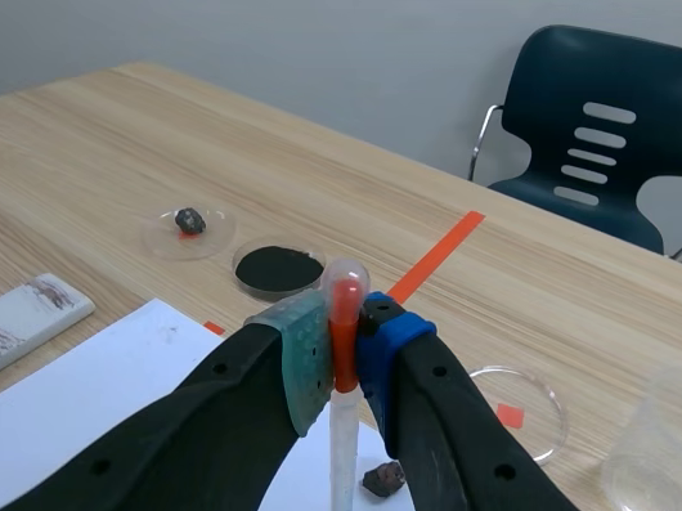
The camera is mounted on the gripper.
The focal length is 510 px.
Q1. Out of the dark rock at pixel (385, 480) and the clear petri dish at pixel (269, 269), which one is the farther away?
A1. clear petri dish

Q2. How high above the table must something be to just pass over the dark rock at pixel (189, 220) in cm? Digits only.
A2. 2.5

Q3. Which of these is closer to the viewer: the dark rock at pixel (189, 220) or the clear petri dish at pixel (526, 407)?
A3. clear petri dish

